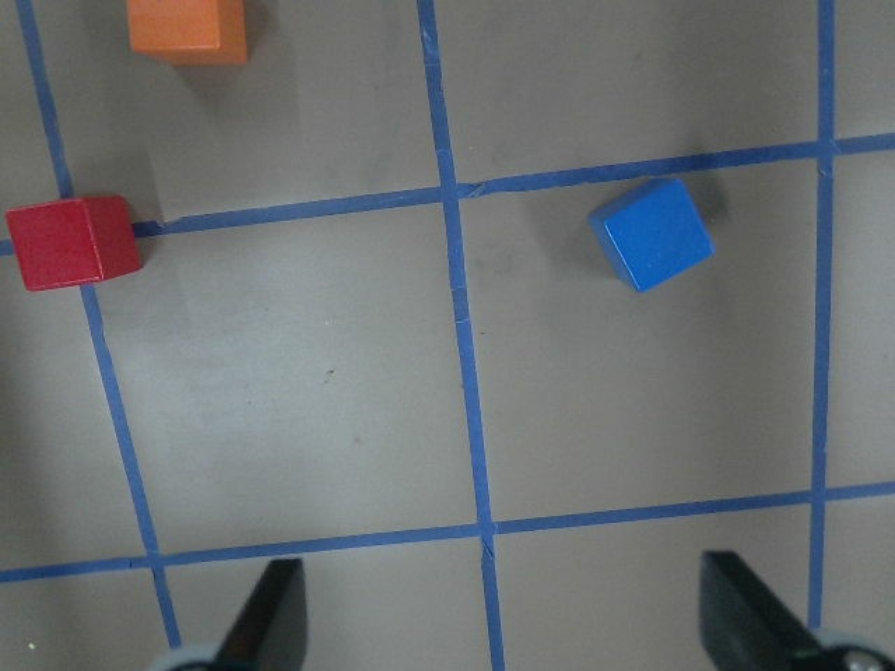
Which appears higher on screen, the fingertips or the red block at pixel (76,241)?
The red block at pixel (76,241) is higher in the picture.

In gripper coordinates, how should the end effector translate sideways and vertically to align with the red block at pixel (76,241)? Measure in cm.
Move the gripper 22.8 cm to the left and 8.8 cm up.

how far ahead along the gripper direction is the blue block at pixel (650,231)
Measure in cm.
Roughly 22.0 cm ahead of the tips.

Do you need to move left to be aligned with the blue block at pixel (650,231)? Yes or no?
No.

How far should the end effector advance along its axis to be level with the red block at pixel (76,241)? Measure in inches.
Around 8.8 in forward.

